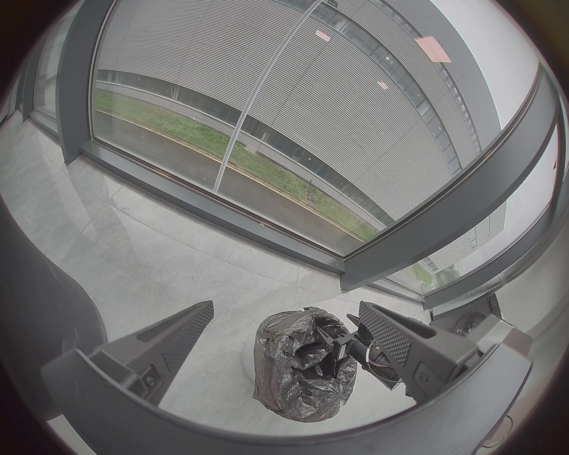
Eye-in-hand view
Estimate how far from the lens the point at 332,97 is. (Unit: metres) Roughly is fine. Along the camera's viewing axis, the point at 332,97 is 0.30 meters out.
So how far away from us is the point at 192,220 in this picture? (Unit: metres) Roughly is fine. The camera sees the point at 192,220 at a depth of 0.50 meters.
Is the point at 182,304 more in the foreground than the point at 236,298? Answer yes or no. yes
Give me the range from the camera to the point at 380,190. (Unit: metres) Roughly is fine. The estimated depth of the point at 380,190 from the camera is 0.48 meters.
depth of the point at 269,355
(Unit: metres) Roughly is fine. In this image, the depth of the point at 269,355 is roughly 0.20 meters.
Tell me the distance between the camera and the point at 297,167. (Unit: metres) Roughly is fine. From the lens, the point at 297,167 is about 0.45 meters away.
